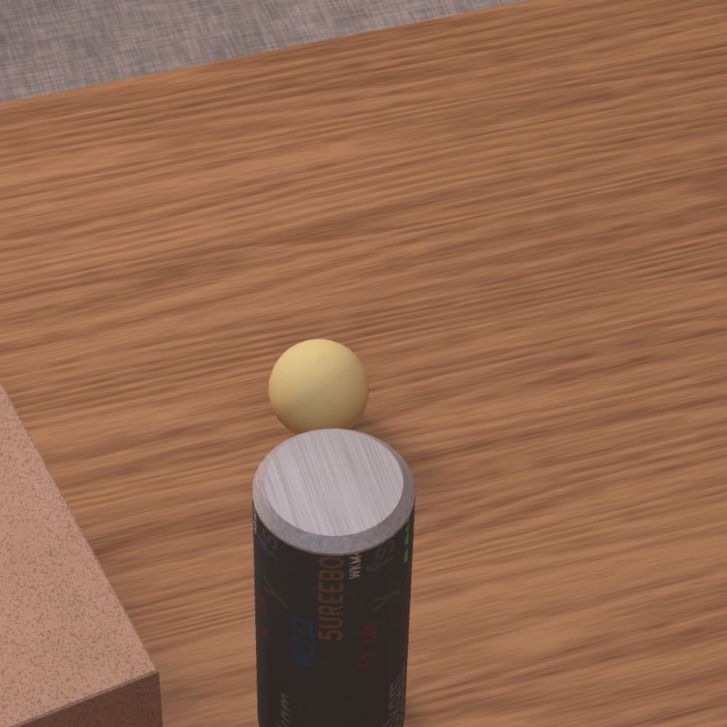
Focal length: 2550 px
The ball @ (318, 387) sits 0.988 metres from the camera.
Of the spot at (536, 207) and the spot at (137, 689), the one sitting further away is the spot at (536, 207).
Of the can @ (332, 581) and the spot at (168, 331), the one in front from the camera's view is the can @ (332, 581).
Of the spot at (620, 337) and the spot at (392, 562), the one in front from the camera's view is the spot at (392, 562).
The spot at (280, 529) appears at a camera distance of 0.816 metres.
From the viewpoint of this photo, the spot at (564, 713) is 0.929 metres away.
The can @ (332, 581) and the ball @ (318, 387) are 0.177 metres apart.
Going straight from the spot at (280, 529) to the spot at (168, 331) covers 0.254 metres.
